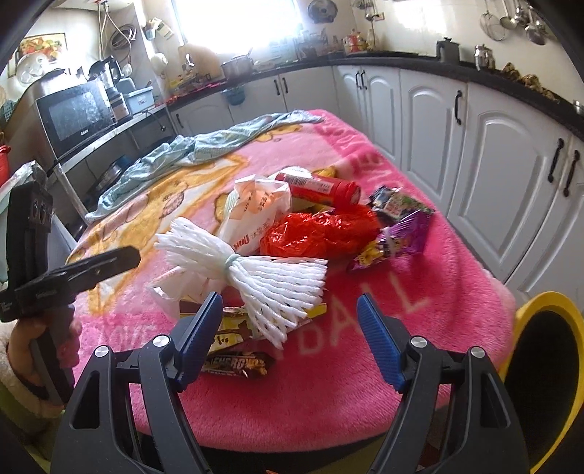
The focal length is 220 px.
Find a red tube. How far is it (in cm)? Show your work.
Position in the image: (321, 187)
Edge pixels: (314, 203), (320, 176)
Apparent span = sqrt((320 - 314)^2 + (203 - 176)^2) = 28 px
Physical span ≈ 2.8 cm
Distance from the camera = focal length * physical span / apparent span = 220 * 2.8 / 28 = 22.0 cm
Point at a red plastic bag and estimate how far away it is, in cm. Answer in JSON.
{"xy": [321, 229], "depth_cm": 18.3}
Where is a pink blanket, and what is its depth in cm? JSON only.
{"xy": [365, 393], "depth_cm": 12.8}
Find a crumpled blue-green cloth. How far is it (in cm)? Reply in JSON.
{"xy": [190, 153], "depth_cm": 54.7}
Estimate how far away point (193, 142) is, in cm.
58.1
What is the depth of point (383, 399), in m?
0.120
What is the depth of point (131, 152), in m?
1.337
